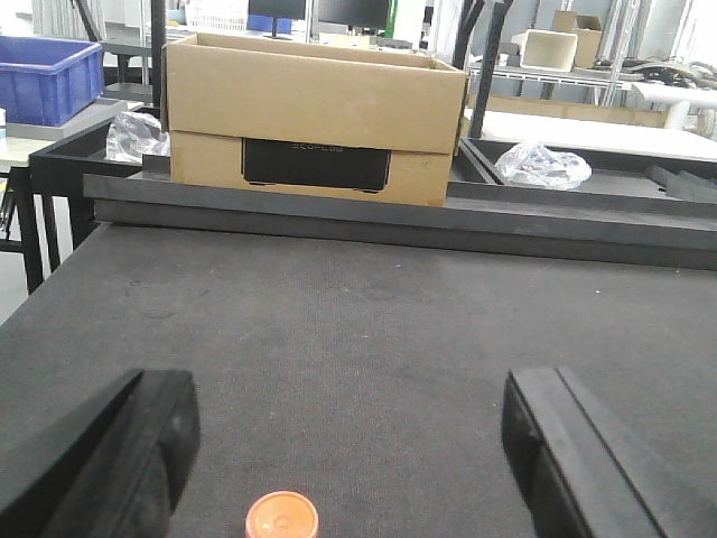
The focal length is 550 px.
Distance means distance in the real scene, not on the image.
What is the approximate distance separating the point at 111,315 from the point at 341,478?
1.169ft

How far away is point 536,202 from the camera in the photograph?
121.4 centimetres

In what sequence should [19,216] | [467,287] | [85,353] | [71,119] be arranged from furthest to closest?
1. [71,119]
2. [19,216]
3. [467,287]
4. [85,353]

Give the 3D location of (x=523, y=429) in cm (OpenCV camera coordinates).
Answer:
(2.9, 3.0, 9.4)

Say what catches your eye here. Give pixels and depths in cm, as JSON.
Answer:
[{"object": "small orange round cap", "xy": [282, 517], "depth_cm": 35.7}, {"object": "blue bin", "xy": [45, 79], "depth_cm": 134.9}, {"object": "cardboard box", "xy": [315, 118], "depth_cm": 86.9}]

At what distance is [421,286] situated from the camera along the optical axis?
0.83m

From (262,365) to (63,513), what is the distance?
55.1cm

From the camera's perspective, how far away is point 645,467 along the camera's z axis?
8.3cm

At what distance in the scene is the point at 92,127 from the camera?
58.37 inches

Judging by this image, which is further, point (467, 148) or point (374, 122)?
point (467, 148)

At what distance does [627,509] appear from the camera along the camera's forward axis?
2.90 inches

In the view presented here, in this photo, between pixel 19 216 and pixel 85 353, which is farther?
pixel 19 216

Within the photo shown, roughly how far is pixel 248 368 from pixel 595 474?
55.5cm

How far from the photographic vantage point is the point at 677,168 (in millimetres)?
2016

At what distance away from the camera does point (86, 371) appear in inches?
22.68

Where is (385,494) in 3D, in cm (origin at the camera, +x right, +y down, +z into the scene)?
(2.9, 20.8, 47.4)

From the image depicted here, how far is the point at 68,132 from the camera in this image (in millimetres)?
1435

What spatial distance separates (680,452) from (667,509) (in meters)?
0.60
